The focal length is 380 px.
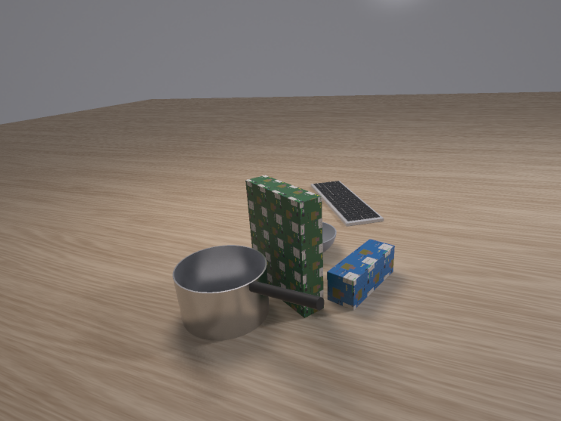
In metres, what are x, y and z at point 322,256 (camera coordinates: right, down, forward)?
(0.087, 0.096, 0.792)

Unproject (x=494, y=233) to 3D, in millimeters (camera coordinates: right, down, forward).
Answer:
(639, 68, 1131)

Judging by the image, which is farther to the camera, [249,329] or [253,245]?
[253,245]

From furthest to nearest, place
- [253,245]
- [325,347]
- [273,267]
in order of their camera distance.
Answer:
[253,245]
[273,267]
[325,347]

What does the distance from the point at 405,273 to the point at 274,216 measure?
38.8 cm

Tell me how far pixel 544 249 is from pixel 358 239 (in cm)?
49.5

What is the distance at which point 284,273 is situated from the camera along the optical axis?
0.835m

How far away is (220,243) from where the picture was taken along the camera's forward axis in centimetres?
117.2

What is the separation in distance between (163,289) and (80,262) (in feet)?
1.099

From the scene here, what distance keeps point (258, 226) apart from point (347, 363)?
353mm

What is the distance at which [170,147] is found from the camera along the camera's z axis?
8.465ft

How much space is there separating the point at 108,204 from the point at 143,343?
3.154 ft

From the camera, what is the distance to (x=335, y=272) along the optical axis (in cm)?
83.7

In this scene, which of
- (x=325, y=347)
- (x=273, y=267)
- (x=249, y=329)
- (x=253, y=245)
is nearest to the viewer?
(x=325, y=347)

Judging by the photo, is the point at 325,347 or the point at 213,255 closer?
the point at 325,347

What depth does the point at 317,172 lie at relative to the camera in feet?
5.988

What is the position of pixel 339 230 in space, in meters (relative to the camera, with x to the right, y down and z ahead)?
(0.188, 0.063, 1.214)

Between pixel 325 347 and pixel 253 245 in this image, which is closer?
pixel 325 347

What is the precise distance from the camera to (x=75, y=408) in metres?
0.630

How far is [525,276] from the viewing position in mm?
913

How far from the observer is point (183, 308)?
77.3 centimetres

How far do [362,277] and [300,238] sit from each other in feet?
0.605

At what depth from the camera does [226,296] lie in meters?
0.726
